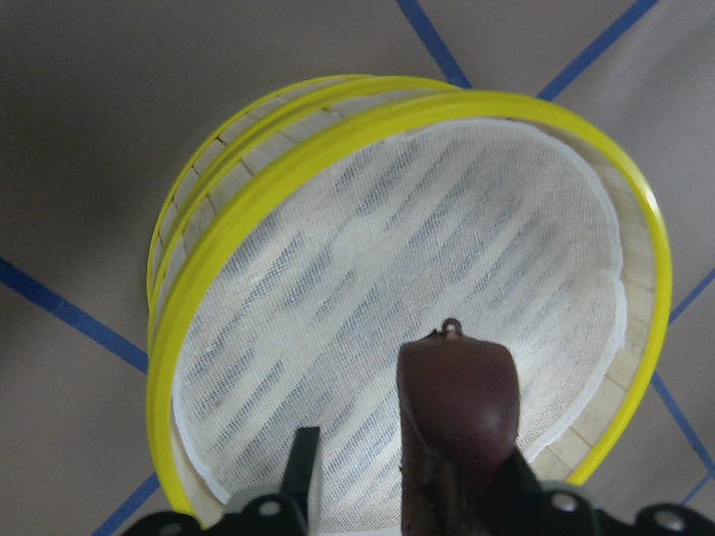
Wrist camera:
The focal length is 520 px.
**Question:** Say the depth of pixel (x=55, y=314). (Unit: centimetres) Say it as you would aloud.
**Answer:** twenty-six centimetres

**Question:** Say the depth of pixel (x=392, y=299). (Unit: centimetres) Say it as you would aloud.
**Answer:** twenty-two centimetres

**Question:** Say the depth of pixel (x=467, y=443). (Unit: centimetres) Say it as you would aloud.
**Answer:** thirteen centimetres

**Question:** Say the depth of pixel (x=232, y=135). (Unit: centimetres) Say it as you would aloud.
**Answer:** twenty-four centimetres

**Question:** Say the depth of pixel (x=343, y=184). (Unit: centimetres) Say it as you would aloud.
**Answer:** nineteen centimetres

**Question:** Say the depth of pixel (x=547, y=487). (Unit: centimetres) Say it as you would aloud.
**Answer:** twelve centimetres

**Question:** Report the depth value at pixel (x=434, y=107). (Unit: centimetres) Say it as you would aloud.
**Answer:** sixteen centimetres

